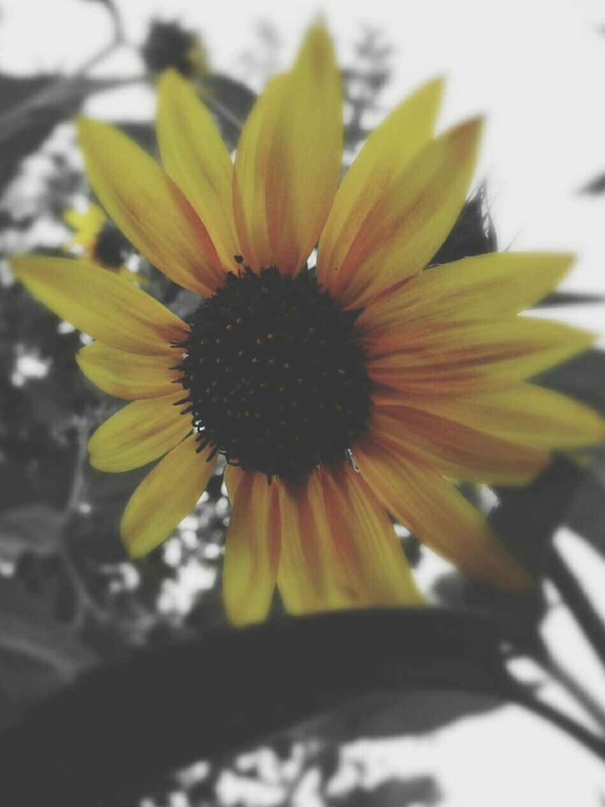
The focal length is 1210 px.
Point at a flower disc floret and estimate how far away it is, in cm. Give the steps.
Location: (275, 374)
Opposite edges: (241, 269), (307, 471)
Size in pixels = sqrt((307 - 241)^2 + (471 - 269)^2) = 213 px
True size ≈ 4.4 cm
Distance = focal length * true size / size in pixels = 1210 * 4.4 / 213 = 25.0 cm
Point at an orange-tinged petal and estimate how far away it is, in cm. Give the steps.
Location: (304, 151)
Opposite edges: (290, 272), (321, 26)
Size in pixels = sqrt((321 - 290)^2 + (272 - 26)^2) = 248 px
True size ≈ 4.5 cm
Distance = focal length * true size / size in pixels = 1210 * 4.5 / 248 = 22.0 cm
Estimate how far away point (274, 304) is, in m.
0.246
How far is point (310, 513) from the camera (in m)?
0.249
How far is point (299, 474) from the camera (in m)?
0.251
